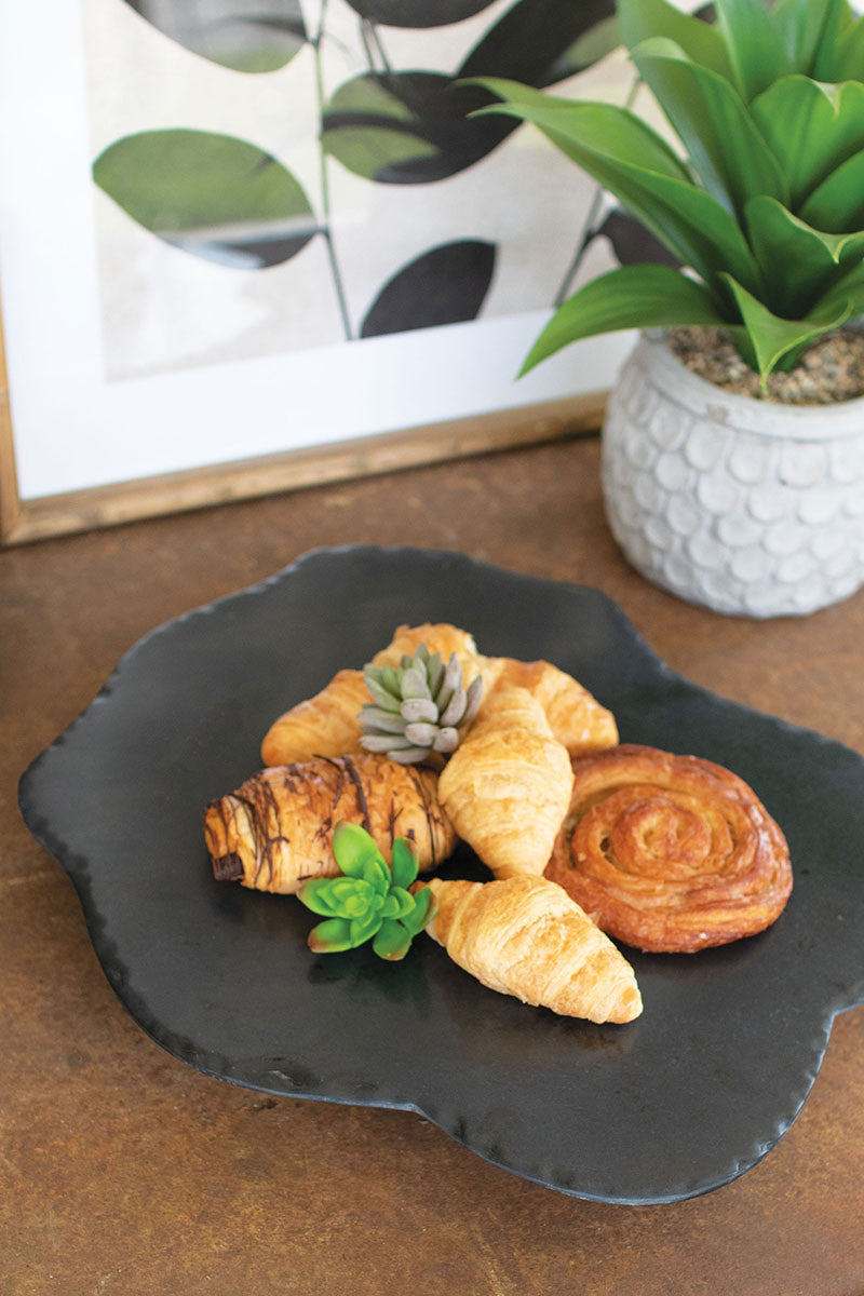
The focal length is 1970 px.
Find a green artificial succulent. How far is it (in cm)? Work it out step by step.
Pixel: (368, 896)
Opposite edges: (363, 828), (380, 957)
Size in pixels = sqrt((380 - 363)**2 + (957 - 828)**2) = 130 px
Physical size ~ 4.7 cm
Distance from the camera = focal length * physical size / size in pixels = 1970 * 4.7 / 130 = 71.2 cm
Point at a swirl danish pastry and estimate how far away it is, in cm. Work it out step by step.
Pixel: (670, 850)
Opposite edges: (571, 806), (784, 902)
Size in pixels = sqrt((784 - 571)**2 + (902 - 806)**2) = 234 px
Physical size ~ 8.9 cm
Distance from the camera = focal length * physical size / size in pixels = 1970 * 8.9 / 234 = 74.9 cm
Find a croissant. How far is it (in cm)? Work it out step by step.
Pixel: (310, 812)
Opposite edges: (206, 838), (436, 799)
Size in pixels = sqrt((436 - 206)**2 + (838 - 799)**2) = 233 px
Physical size ~ 8.8 cm
Distance from the camera = focal length * physical size / size in pixels = 1970 * 8.8 / 233 = 74.4 cm
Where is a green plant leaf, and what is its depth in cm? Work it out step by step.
Pixel: (638, 179)
Opposite edges: (486, 80), (758, 274)
Size in pixels = sqrt((758 - 486)**2 + (274 - 80)**2) = 334 px
Physical size ~ 14.5 cm
Distance from the camera = focal length * physical size / size in pixels = 1970 * 14.5 / 334 = 85.5 cm
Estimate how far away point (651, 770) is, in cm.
77.9
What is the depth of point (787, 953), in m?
0.740
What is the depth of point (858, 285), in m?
0.827
